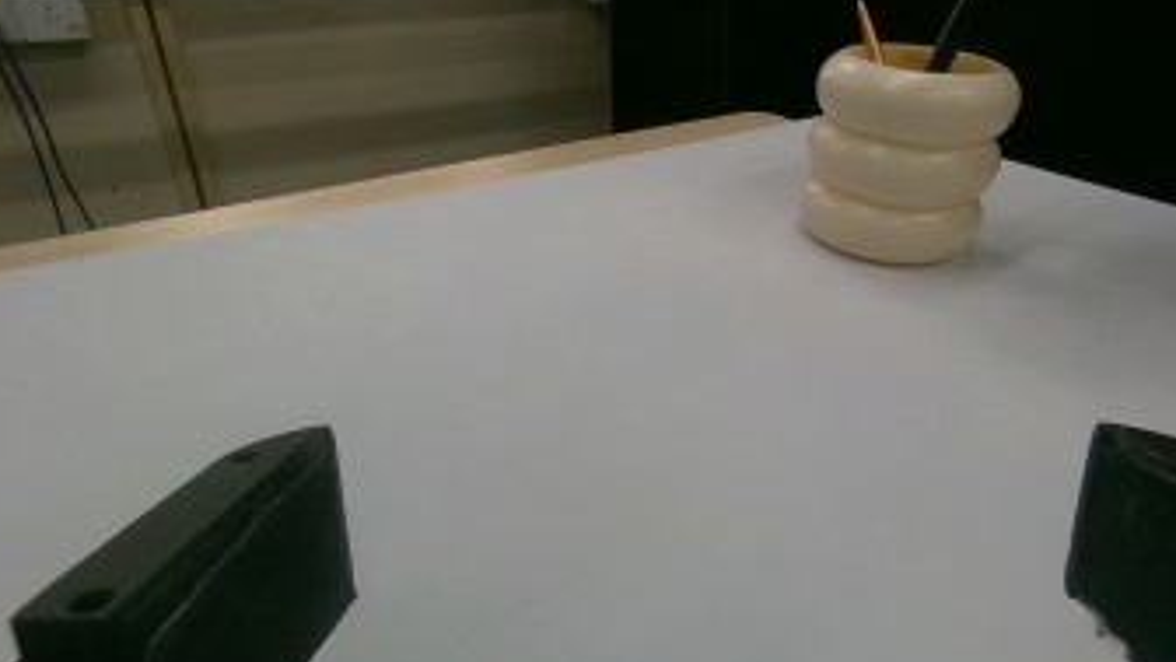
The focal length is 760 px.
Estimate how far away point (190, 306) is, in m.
0.338
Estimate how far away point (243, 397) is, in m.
0.285
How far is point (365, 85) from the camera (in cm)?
148.6
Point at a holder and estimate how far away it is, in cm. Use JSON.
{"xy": [911, 155], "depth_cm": 38.0}
